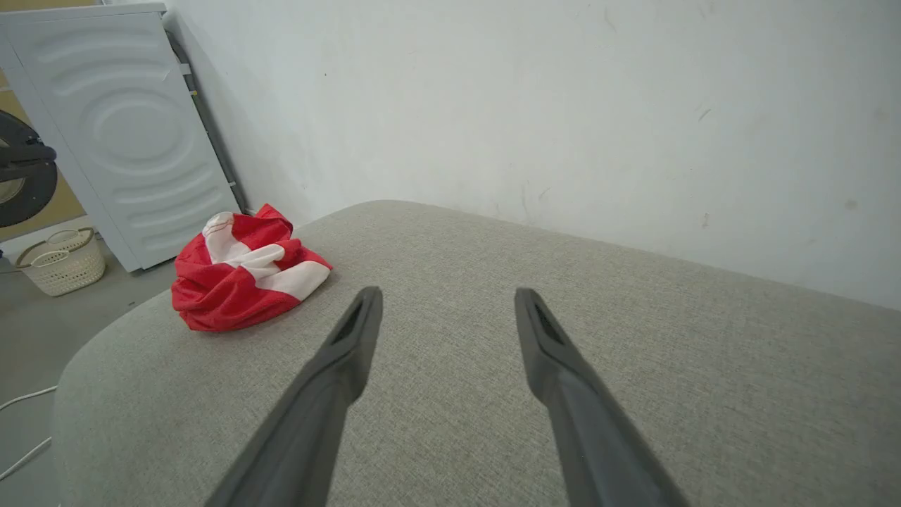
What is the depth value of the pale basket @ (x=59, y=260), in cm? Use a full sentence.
From the lens, the pale basket @ (x=59, y=260) is about 125.8 centimeters away.
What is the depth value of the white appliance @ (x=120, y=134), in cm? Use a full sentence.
From the lens, the white appliance @ (x=120, y=134) is about 120.7 centimeters away.
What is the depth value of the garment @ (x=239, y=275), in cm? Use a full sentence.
From the lens, the garment @ (x=239, y=275) is about 30.0 centimeters away.
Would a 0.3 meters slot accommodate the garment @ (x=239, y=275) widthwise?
yes
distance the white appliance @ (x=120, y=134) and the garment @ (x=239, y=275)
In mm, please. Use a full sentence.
The direct distance between the white appliance @ (x=120, y=134) and the garment @ (x=239, y=275) works out to 1416 millimeters.
